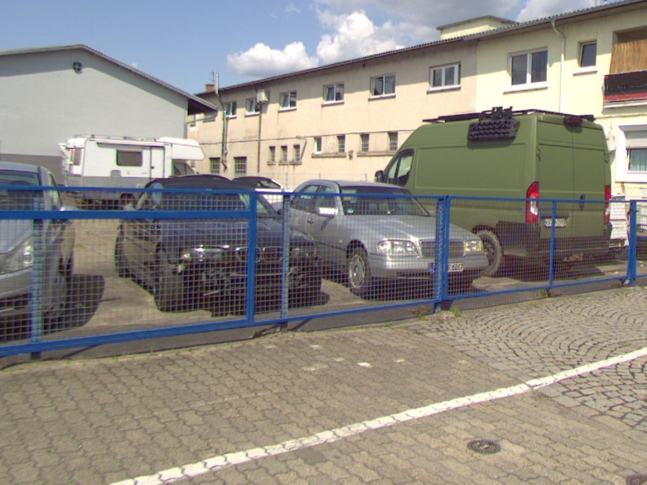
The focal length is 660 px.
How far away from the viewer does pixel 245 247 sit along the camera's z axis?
6955 mm

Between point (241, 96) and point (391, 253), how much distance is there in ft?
121

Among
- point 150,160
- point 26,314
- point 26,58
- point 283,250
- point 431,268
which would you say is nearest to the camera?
point 26,314

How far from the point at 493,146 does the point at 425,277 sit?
3510 mm

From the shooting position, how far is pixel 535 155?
9.36 m

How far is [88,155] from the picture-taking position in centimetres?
2607

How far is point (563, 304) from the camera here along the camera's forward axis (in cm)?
787

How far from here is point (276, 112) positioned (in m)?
38.9

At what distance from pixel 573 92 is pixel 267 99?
71.7 feet

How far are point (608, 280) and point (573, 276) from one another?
2.75ft

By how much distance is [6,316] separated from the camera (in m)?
5.73

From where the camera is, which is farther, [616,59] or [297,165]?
[297,165]

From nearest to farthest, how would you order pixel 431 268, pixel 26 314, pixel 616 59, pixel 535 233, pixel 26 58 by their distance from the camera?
pixel 26 314 → pixel 431 268 → pixel 535 233 → pixel 616 59 → pixel 26 58

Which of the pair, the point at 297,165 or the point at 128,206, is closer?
the point at 128,206

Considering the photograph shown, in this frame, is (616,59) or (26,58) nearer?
(616,59)

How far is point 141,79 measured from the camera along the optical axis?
34078mm

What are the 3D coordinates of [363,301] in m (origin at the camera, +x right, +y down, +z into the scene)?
(0.51, 0.68, 8.03)

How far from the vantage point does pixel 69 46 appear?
3183cm

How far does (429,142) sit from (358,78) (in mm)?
21581

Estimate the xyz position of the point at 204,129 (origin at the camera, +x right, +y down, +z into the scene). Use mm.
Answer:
(-8194, -7677, 47403)

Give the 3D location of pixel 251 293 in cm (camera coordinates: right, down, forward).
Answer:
(-73, 51, 713)

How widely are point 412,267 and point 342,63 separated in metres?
26.4

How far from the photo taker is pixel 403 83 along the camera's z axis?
95.8 feet
